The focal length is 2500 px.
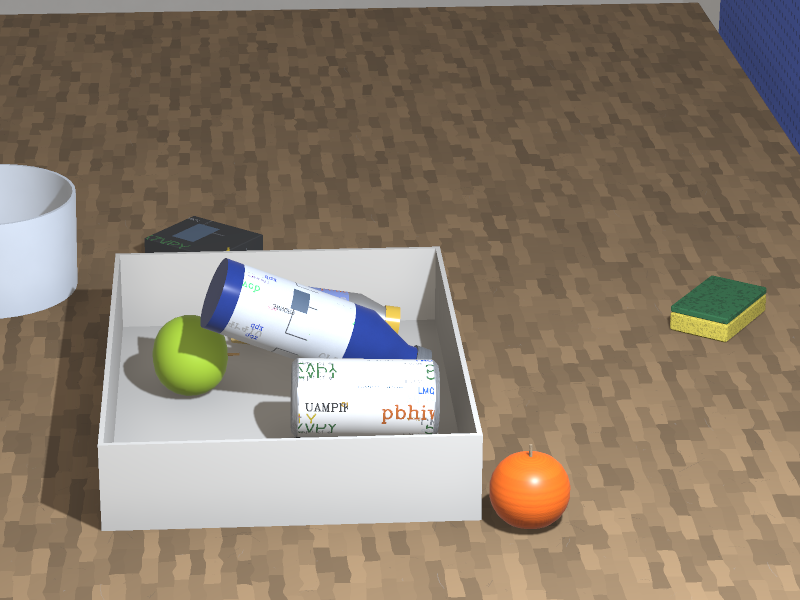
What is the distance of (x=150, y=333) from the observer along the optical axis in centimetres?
231.7

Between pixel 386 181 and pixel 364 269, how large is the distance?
39.1 centimetres

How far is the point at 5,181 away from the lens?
2.47 meters

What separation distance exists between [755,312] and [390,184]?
0.50m

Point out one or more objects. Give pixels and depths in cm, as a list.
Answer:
- bottle [297, 318]: 209.9 cm
- sponge [718, 308]: 232.2 cm

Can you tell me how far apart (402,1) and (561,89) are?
2139 mm

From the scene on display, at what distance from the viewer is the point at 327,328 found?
2.11 meters

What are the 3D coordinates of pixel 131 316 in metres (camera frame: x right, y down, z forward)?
(-0.250, 0.015, 2.328)

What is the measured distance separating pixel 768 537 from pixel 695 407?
240mm

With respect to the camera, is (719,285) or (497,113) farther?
(497,113)

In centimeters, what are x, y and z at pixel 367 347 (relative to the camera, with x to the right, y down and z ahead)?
(-2.7, 4.0, 211.6)

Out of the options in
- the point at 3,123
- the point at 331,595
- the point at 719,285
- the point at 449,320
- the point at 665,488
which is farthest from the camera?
the point at 3,123

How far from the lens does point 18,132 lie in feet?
9.34

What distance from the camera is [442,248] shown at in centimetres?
252.4

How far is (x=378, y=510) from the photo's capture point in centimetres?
197.8

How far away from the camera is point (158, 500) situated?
1.96 meters

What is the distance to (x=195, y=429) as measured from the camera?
6.990 feet

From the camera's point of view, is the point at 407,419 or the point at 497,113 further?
the point at 497,113
